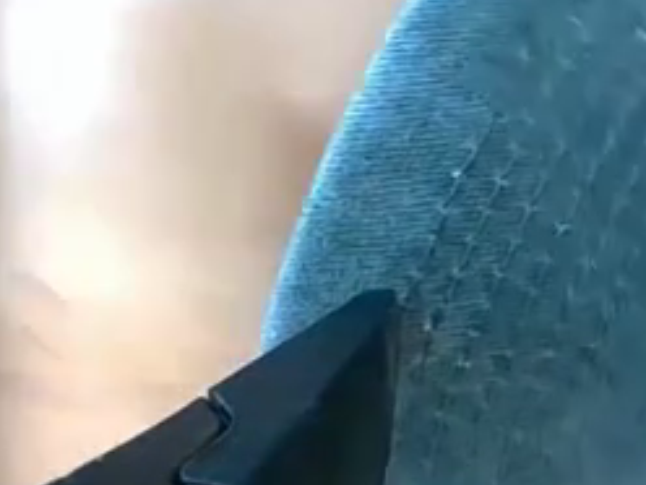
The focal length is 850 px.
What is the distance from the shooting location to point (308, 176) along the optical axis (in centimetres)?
14.5

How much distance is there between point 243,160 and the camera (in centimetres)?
14.4

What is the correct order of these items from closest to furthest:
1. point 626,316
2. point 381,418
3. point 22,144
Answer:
point 381,418, point 626,316, point 22,144

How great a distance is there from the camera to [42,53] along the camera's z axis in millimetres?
141

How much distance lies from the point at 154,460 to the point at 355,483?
0.026m

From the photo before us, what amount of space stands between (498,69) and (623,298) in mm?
38

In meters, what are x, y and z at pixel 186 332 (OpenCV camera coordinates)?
(-0.022, 0.015, 0.155)

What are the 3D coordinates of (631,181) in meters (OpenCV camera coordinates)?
(0.043, -0.008, 0.112)

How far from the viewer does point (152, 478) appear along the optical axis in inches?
2.60

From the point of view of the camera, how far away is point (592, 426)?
0.123 meters

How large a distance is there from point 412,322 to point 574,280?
0.077 ft

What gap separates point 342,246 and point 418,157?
16 millimetres

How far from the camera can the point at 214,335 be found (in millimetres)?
155

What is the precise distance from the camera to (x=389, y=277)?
0.118 m

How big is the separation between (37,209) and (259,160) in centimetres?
3.6

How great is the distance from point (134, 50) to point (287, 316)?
0.165 feet

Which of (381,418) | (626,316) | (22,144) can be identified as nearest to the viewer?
(381,418)

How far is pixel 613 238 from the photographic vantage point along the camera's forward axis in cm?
11.4

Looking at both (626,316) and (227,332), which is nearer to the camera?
(626,316)

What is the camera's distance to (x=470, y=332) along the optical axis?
0.119m

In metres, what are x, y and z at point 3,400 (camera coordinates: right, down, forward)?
(-0.053, 0.027, 0.162)

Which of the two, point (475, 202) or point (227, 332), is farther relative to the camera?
point (227, 332)

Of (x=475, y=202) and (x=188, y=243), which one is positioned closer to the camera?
(x=475, y=202)
